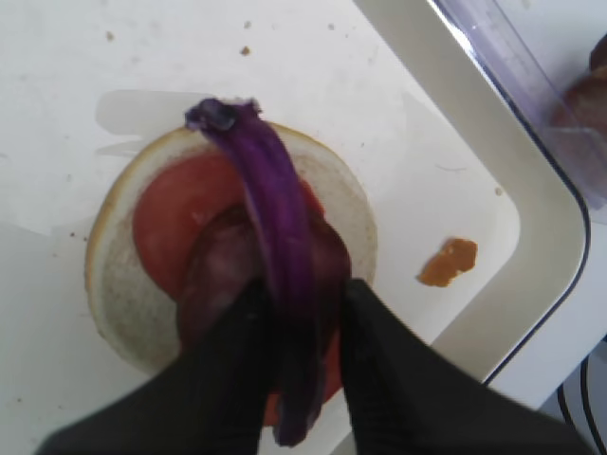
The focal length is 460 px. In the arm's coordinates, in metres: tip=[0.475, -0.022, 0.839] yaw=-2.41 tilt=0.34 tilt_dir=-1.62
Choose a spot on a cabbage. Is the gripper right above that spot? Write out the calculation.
Cabbage: at (276, 237)
Going straight down, the gripper lands at: (308, 312)
Error right in the image ≈ -0.010 m
Error up in the image ≈ 0.023 m
Image right, in the arm's axes = (cos(yaw), sin(yaw)) = (cos(-2.41), sin(-2.41)) = (-0.744, -0.668)
Image up, in the arm's axes = (-sin(yaw), cos(yaw)) = (0.668, -0.744)
Move = error right × image right + error up × image up = -0.010 × (-0.744, -0.668) + 0.023 × (0.668, -0.744) = (0.023, -0.010) m
Goal = tip + move = (0.475, -0.022) + (0.023, -0.010) = (0.498, -0.032) m
Distance to move = √(0.023² + (-0.010)²) = 0.025 m
Lined up (within 0.02 m)? 0.025 ≥ 0.02, so no
